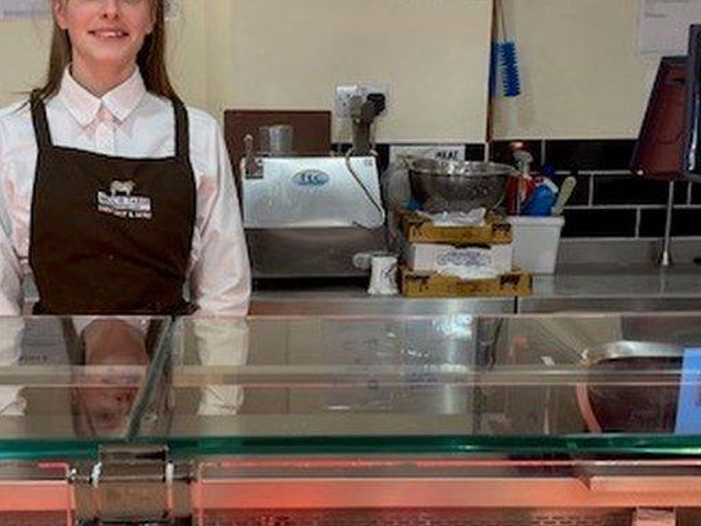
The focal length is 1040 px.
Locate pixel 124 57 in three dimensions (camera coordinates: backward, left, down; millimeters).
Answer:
(-2010, 445, -404)

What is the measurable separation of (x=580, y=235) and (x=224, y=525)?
254cm

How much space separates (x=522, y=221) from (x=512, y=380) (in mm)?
2205

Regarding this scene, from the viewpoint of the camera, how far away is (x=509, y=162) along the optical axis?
3795 mm

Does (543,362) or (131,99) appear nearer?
(543,362)

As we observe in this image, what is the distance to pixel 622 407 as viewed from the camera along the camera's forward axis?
49.8 inches

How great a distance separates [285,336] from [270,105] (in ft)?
6.94

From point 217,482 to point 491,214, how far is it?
6.43ft

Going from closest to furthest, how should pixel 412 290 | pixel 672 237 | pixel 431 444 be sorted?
pixel 431 444
pixel 412 290
pixel 672 237

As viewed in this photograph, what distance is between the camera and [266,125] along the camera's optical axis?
344 cm

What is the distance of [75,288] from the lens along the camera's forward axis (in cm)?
213

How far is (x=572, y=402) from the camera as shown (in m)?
1.27

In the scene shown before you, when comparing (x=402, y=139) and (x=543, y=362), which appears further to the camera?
(x=402, y=139)

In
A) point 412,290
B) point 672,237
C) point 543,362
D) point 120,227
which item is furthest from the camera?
point 672,237

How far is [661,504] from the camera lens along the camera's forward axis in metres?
1.61

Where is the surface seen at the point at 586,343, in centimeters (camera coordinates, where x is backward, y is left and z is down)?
(-149, -33, 11)

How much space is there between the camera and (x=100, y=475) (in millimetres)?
1087

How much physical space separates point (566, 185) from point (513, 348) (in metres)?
2.19

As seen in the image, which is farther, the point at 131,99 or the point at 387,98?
the point at 387,98

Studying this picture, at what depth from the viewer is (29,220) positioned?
209 centimetres

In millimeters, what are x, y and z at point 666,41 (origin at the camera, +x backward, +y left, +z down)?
(-3804, -1125, -793)

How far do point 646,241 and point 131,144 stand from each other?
2353 mm

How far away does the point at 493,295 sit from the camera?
3238 millimetres
